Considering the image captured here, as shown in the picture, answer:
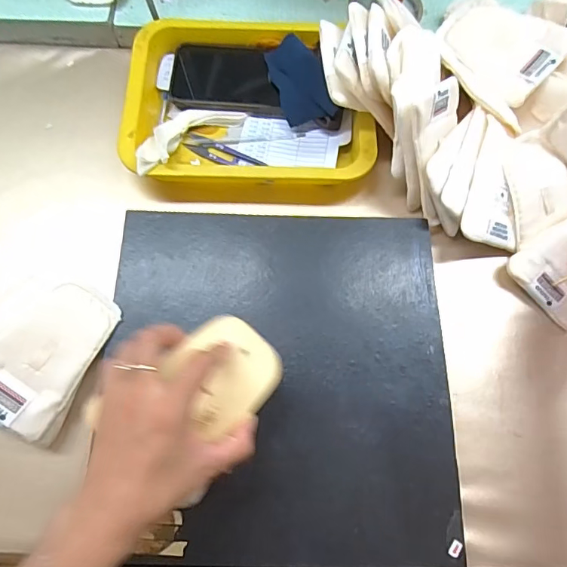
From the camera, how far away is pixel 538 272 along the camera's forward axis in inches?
17.43

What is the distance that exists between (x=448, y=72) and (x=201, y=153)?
26.4 cm

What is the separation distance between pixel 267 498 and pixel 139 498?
134mm

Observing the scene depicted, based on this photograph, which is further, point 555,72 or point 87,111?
point 87,111

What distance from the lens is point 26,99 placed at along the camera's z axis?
514mm

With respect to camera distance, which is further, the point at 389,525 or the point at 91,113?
the point at 91,113

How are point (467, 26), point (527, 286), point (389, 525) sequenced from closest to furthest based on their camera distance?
point (389, 525) → point (527, 286) → point (467, 26)

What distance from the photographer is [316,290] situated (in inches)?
17.09

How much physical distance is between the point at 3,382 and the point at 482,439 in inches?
16.30

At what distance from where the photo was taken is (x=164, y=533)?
0.366 m

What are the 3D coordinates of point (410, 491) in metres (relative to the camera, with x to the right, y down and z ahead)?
(0.104, 0.170, 0.374)

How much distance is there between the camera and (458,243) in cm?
46.9

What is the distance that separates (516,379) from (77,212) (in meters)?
0.466

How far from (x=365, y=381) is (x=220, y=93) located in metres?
0.592

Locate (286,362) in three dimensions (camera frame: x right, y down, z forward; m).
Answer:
(0.003, 0.070, 0.410)

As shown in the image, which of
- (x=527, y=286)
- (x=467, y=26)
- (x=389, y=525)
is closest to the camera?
(x=389, y=525)

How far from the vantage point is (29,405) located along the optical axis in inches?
14.95

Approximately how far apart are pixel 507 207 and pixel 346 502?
31.0 centimetres

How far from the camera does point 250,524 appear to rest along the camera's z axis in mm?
373

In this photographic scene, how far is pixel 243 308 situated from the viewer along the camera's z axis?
1.396 feet

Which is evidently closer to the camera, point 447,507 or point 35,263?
point 447,507

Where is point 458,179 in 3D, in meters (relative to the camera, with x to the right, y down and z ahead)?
(0.165, -0.097, 0.432)

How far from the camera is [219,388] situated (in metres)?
0.339
